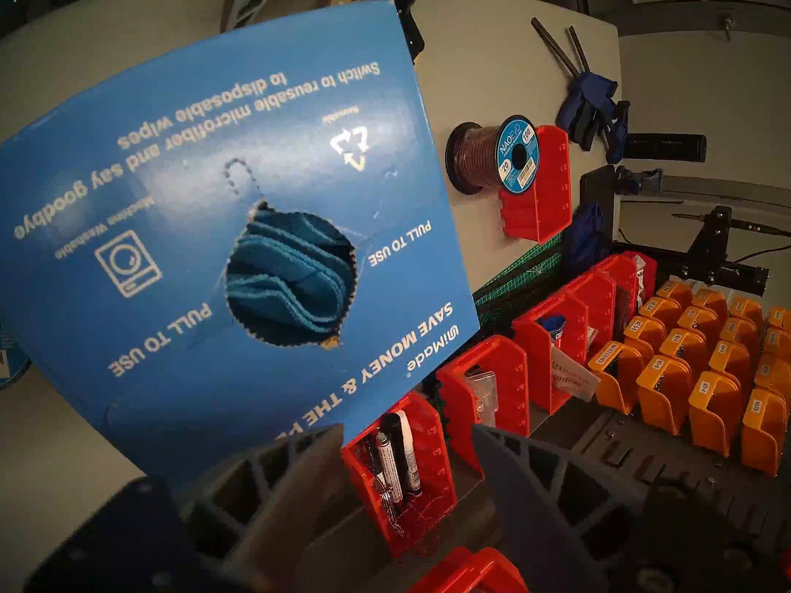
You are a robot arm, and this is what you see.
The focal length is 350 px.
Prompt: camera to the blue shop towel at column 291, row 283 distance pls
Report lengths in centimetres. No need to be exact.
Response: About 14cm.

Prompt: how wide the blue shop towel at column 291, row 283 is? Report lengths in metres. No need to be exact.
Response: 0.05m

